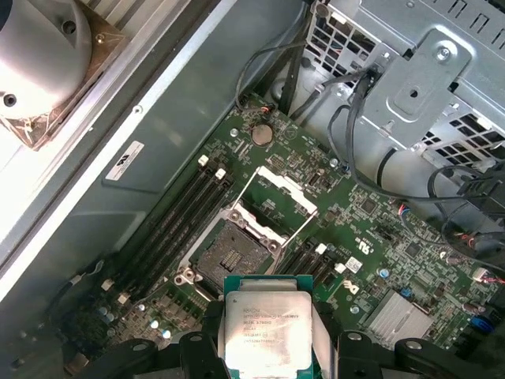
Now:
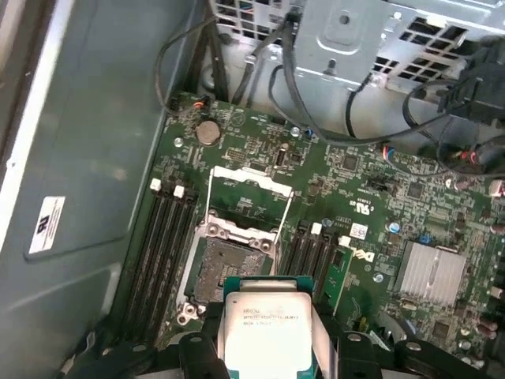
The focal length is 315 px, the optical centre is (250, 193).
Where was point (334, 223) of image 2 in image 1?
[336, 250]
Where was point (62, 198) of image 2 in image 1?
[142, 145]
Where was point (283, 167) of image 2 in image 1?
[312, 188]
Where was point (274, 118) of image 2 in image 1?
[321, 144]
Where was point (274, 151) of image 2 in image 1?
[310, 171]
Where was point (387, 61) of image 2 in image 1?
[432, 135]
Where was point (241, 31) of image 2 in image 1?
[321, 62]
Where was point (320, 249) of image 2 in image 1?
[317, 267]
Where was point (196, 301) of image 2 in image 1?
[196, 269]
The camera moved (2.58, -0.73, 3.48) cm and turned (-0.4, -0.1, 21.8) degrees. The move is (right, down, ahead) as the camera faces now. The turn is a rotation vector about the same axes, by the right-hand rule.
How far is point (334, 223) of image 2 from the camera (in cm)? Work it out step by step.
Same point in image 1: (336, 250)
Lens distortion: small
With the camera's turn undone = (336, 250) rotated by (0.4, 0.1, -21.8) degrees = (351, 212)
Disparity in x = 351 - 334 = 17 px
Pixels from centre = 351 - 250 = 101 px
Depth = (focal length × move right - pixels from centre × move ahead) / disparity = (315 × 2.58 - 101 × 3.48) / 17 = (812.7 - 351.48) / 17 = 461.22 / 17 = 27.1 cm
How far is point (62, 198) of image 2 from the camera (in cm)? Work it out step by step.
Same point in image 1: (142, 145)
Lens distortion: small
With the camera's turn undone = (142, 145) rotated by (0.4, 0.1, -21.8) degrees = (132, 186)
Disparity in x = 132 - 62 = 70 px
Pixels from centre = 132 - 250 = -118 px
Depth = (focal length × move right - pixels from centre × move ahead) / disparity = (315 × 2.58 - (-118) × 3.48) / 70 = (812.7 - (-410.64)) / 70 = 1223.34 / 70 = 17.5 cm
